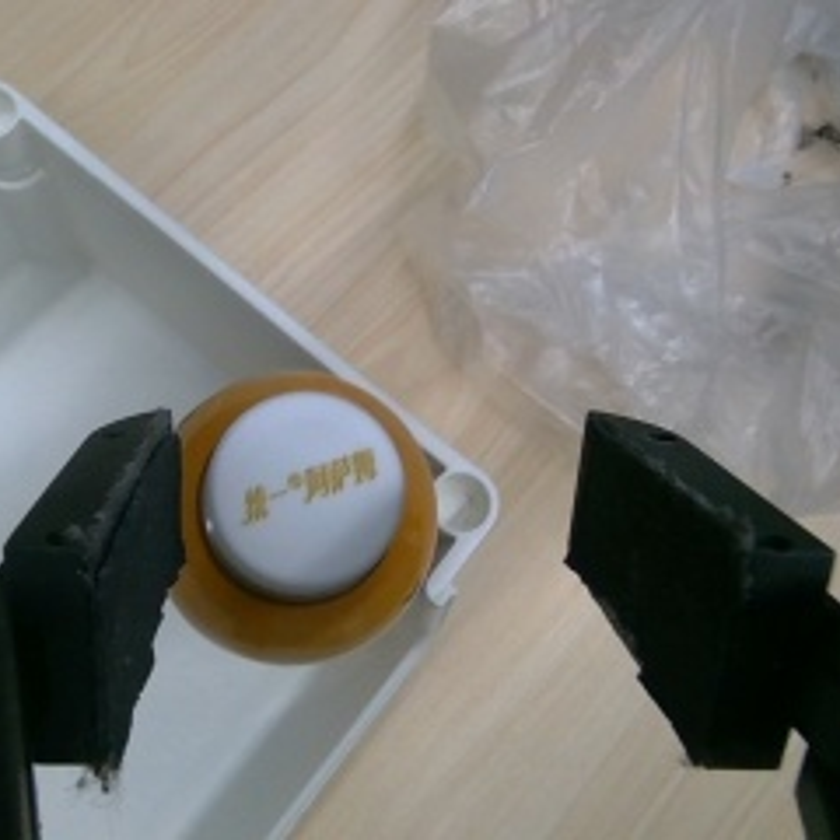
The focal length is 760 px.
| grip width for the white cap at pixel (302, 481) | 1.2 inches |
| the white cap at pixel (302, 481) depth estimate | 4.4 inches |
